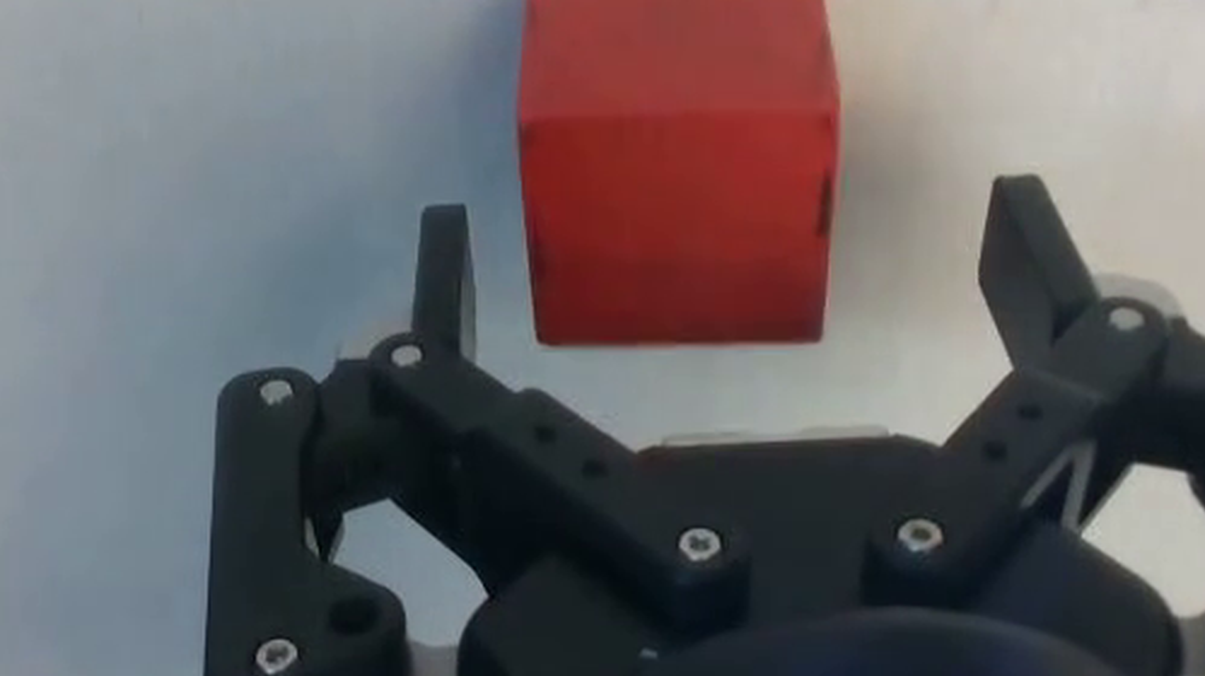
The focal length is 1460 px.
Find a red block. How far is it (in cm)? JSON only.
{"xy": [677, 141], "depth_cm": 22.8}
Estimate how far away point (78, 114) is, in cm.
29.0
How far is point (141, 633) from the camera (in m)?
0.409
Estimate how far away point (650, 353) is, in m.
0.326
